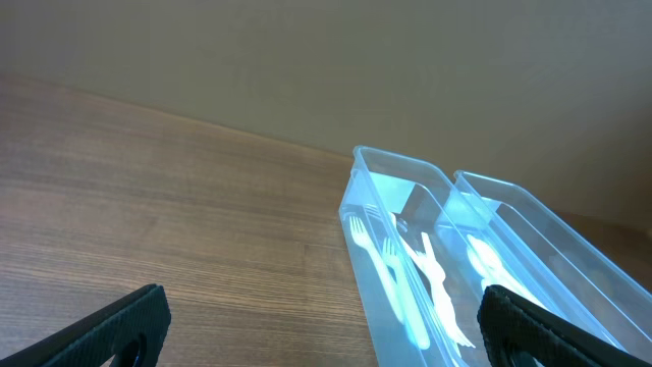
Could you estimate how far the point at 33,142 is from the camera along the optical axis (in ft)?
1.286

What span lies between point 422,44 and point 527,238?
352mm

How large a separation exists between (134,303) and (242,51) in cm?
52.5

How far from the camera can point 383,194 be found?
482mm

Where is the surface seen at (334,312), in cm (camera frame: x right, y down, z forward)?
(0.7, 12.4, 31.9)

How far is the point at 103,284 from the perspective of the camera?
26.7cm

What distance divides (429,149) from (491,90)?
155 millimetres

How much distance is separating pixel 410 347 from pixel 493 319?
6.92 inches

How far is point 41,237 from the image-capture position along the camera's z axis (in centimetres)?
28.7

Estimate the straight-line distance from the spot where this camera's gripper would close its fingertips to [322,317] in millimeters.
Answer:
234

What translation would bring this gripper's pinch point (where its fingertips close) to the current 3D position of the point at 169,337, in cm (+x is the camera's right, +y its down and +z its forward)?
(-11.8, 8.2, 15.3)

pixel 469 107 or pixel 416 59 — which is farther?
pixel 469 107

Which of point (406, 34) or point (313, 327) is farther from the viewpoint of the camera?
point (406, 34)

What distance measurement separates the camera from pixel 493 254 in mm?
462

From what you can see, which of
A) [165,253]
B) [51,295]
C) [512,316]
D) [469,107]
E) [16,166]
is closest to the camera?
[512,316]

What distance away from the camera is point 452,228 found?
48.4 centimetres

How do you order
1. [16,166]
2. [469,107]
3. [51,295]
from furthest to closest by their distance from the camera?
[469,107] > [16,166] > [51,295]

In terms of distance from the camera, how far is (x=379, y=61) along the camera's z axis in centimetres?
56.6

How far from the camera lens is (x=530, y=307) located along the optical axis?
0.076 metres

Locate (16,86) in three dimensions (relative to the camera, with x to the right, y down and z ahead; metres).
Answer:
(-0.463, -0.147, 0.489)

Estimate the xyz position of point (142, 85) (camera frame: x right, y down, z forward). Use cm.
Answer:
(-30.9, -16.6, 54.9)

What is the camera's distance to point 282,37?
1.739 feet

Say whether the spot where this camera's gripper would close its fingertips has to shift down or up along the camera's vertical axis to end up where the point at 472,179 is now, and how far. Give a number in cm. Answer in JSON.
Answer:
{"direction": "up", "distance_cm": 4.1}

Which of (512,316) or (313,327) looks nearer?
(512,316)

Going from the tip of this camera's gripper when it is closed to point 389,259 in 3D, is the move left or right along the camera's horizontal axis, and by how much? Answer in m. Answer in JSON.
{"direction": "right", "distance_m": 0.056}

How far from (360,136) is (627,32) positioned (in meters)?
0.502

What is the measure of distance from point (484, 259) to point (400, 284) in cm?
23.9
